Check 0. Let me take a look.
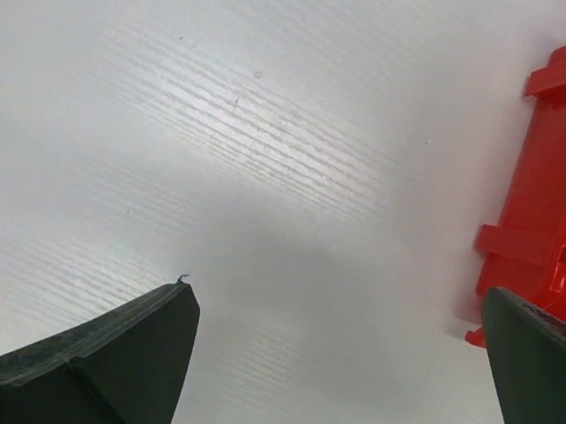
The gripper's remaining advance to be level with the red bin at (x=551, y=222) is 0.07 m.
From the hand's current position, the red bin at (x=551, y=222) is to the right.
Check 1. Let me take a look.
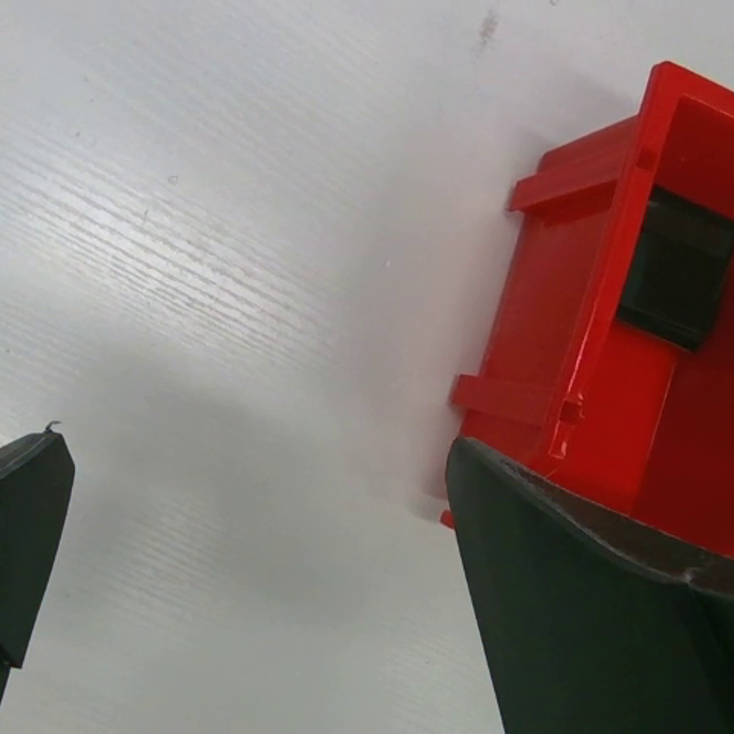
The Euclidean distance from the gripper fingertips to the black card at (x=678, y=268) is 0.23 m.
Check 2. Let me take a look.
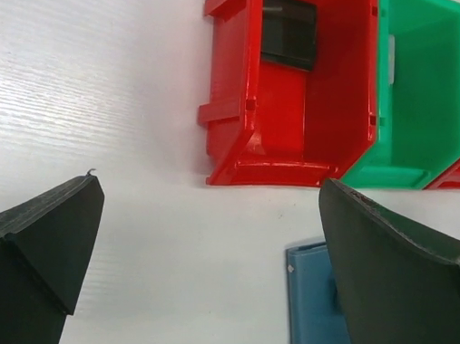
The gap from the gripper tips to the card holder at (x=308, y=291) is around 0.25 m.
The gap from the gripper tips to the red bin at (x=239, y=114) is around 0.12 m.
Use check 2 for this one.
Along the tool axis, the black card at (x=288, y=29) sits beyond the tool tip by 0.21 m.
